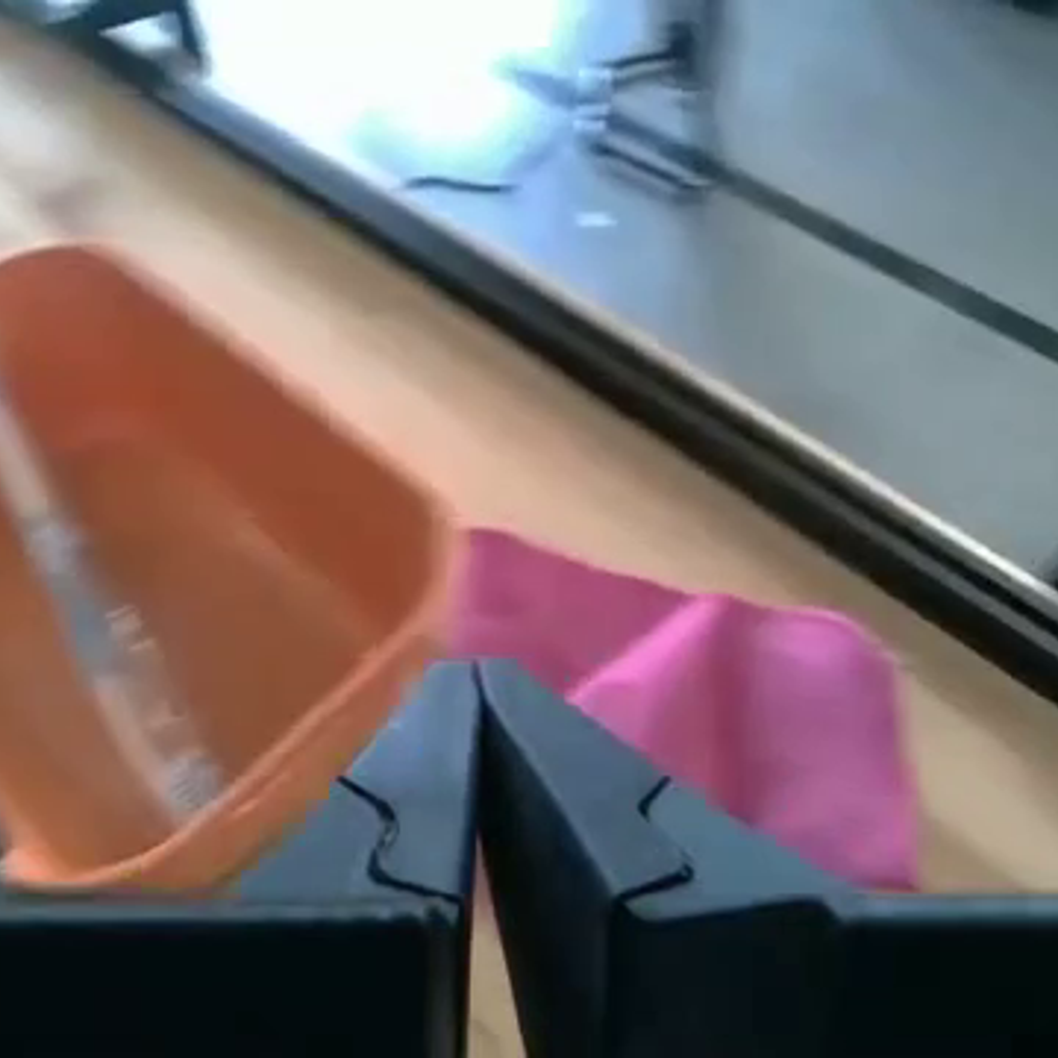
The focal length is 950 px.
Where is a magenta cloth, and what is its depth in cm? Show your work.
Position in the image: (745, 689)
Opposite edges: (473, 533), (913, 788)
Apparent size = sqrt((913 - 473)^2 + (788 - 533)^2) = 509 px
Actual size ≈ 15.0 cm
Distance from the camera = focal length * actual size / apparent size = 950 * 15.0 / 509 = 28.0 cm
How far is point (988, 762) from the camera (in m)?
0.290
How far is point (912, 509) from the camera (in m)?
0.333
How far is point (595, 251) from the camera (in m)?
1.721
